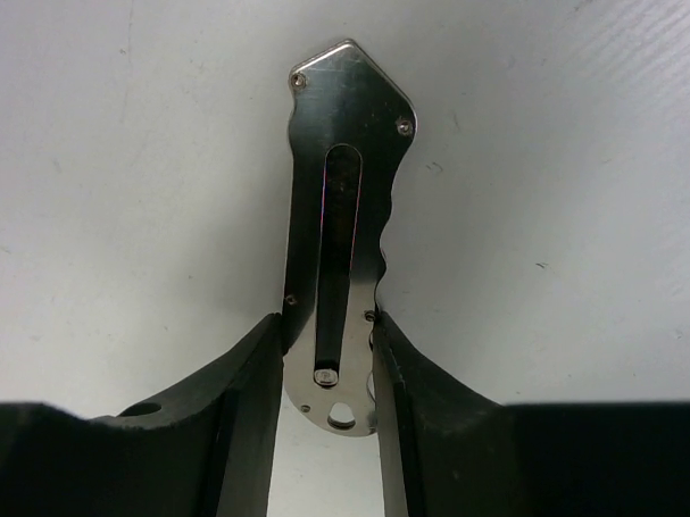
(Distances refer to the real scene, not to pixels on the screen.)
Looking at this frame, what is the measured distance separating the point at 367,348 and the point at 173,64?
0.310 ft

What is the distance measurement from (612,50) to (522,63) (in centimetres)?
1.8

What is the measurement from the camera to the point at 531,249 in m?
0.125

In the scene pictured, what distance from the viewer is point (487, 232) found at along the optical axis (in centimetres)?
12.3

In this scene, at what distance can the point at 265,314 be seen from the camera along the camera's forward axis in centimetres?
15.1

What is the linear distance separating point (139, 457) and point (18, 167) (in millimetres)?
128

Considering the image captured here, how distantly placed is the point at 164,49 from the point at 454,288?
9.9cm

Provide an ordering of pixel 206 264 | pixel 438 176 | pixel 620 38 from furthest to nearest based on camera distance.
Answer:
1. pixel 206 264
2. pixel 438 176
3. pixel 620 38

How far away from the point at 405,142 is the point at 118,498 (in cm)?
9.4

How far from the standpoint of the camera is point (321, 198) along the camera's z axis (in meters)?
0.117

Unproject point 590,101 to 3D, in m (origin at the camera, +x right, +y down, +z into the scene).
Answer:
(0.055, -0.035, 0.099)

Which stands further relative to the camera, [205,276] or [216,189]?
[205,276]

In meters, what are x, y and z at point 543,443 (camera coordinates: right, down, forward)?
(0.014, 0.013, 0.032)

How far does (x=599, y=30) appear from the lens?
9.1 cm

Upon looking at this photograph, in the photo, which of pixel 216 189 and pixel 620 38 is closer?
pixel 620 38

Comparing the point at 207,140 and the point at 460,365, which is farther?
the point at 460,365

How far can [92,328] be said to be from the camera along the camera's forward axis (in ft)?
0.543

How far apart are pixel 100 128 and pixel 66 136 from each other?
0.035ft

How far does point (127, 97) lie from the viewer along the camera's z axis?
0.110 metres

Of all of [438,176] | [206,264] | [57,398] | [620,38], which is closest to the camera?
[620,38]

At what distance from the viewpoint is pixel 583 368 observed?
0.151 metres

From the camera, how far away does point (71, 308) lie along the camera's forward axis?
16.0 centimetres

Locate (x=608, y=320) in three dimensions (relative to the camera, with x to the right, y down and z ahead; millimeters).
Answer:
(81, 19, 137)
